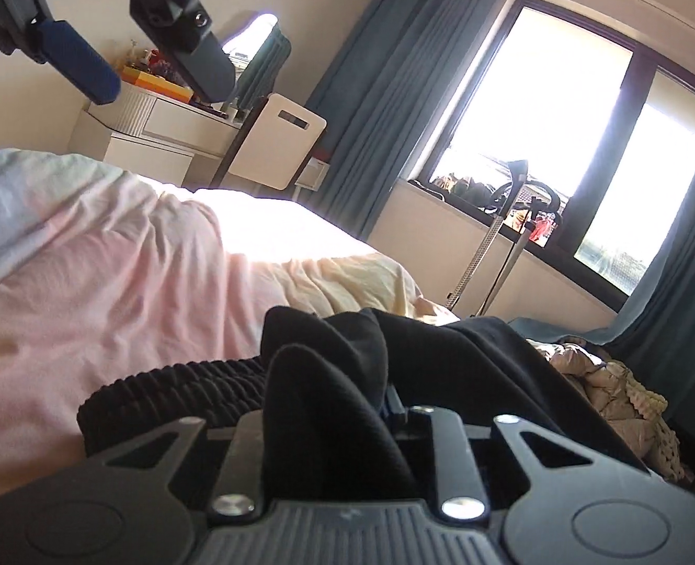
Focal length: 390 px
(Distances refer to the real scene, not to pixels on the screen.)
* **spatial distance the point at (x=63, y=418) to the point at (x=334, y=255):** 48 cm
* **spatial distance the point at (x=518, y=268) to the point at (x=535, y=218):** 43 cm
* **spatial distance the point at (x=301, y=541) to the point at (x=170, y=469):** 3 cm
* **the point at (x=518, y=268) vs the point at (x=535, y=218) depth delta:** 38 cm
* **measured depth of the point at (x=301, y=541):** 5 cm
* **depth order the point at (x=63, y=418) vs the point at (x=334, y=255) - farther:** the point at (x=334, y=255)
